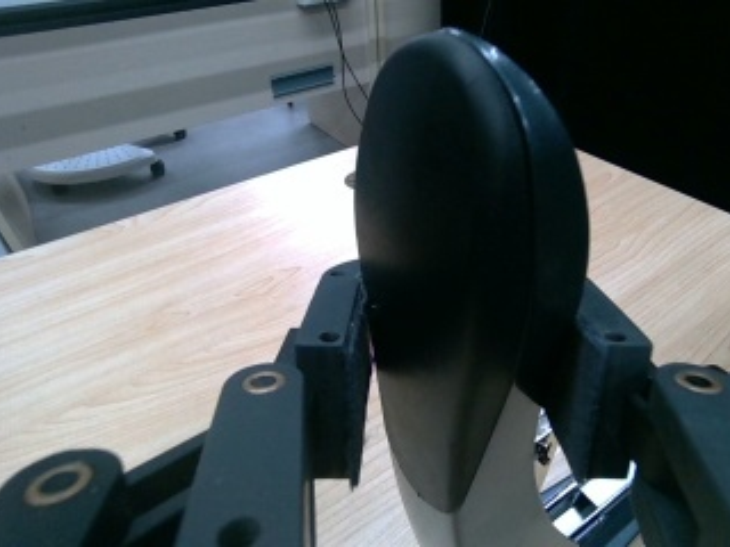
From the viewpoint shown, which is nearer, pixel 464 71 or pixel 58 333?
pixel 464 71

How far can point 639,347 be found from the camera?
2.77 inches

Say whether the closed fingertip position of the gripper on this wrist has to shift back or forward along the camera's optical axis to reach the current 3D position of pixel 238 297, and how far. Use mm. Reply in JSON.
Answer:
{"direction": "forward", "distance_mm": 308}

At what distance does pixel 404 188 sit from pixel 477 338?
2.9 centimetres

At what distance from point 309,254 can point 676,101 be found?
1057mm

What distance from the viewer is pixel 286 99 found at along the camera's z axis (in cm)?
158.4

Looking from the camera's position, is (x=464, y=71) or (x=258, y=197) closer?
(x=464, y=71)

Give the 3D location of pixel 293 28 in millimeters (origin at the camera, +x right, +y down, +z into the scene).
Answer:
(-209, -723, 1469)

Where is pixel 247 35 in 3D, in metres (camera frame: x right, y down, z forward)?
(-0.331, -0.677, 1.424)

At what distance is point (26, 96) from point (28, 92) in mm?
12

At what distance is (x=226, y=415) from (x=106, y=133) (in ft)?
5.001

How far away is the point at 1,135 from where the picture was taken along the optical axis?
1244mm

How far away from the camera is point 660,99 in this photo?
1116 millimetres

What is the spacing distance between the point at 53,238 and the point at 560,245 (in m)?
1.857

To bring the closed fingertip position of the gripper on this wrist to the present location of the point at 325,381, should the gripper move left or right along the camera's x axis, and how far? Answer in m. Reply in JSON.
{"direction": "left", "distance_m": 0.023}

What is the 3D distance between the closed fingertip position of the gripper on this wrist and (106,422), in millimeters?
300

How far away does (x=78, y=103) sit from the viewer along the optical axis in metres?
1.299

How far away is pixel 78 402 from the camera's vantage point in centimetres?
34.7

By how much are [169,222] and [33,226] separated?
55.98 inches

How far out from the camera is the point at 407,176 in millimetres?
84

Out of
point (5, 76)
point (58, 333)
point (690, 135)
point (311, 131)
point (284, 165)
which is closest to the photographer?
point (58, 333)

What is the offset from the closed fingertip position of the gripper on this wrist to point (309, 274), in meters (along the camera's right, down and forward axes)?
(-0.065, -0.006, 0.326)

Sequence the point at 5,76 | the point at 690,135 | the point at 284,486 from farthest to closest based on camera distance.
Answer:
the point at 5,76
the point at 690,135
the point at 284,486

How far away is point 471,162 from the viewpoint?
0.227ft

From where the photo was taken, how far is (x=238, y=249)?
1.559 feet

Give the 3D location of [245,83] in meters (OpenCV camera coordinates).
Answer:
(-0.354, -0.568, 1.498)

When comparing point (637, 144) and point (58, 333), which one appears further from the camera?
point (637, 144)
